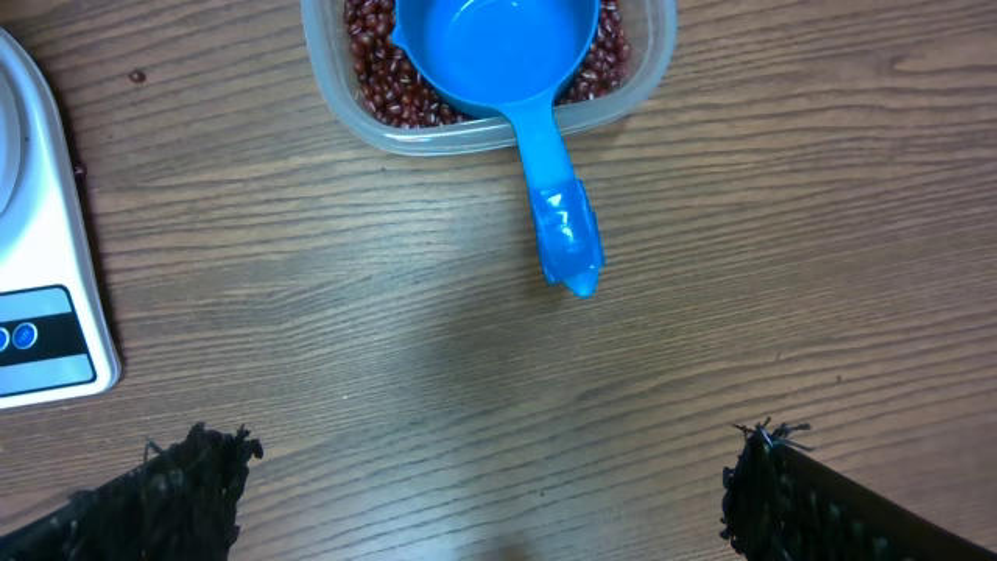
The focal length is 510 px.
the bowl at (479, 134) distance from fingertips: 0.160 m
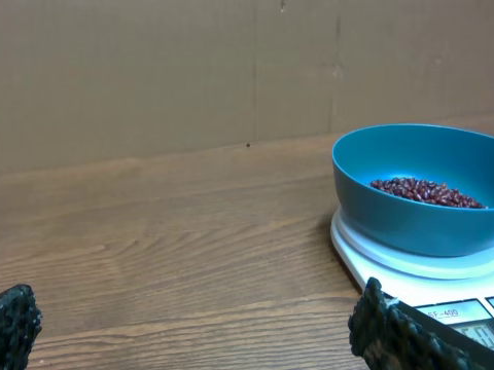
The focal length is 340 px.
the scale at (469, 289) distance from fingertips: 0.283 m
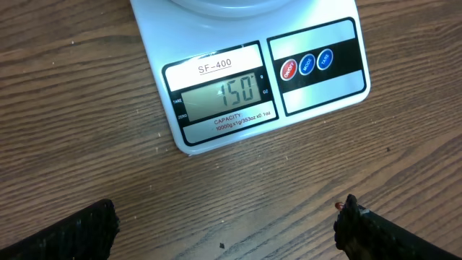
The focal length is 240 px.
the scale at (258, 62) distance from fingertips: 0.105 m
